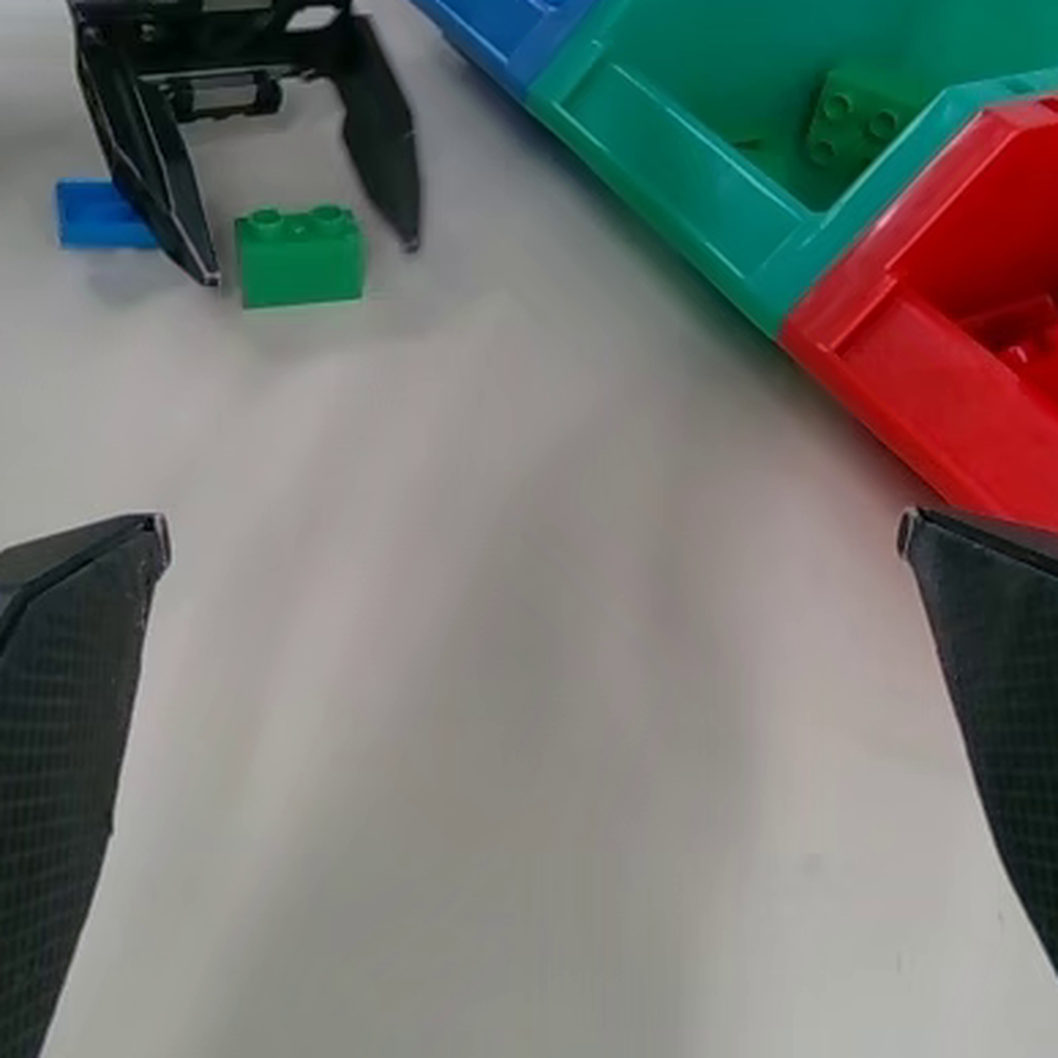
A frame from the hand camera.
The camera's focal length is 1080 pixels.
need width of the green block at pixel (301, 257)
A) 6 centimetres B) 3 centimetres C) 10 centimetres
B
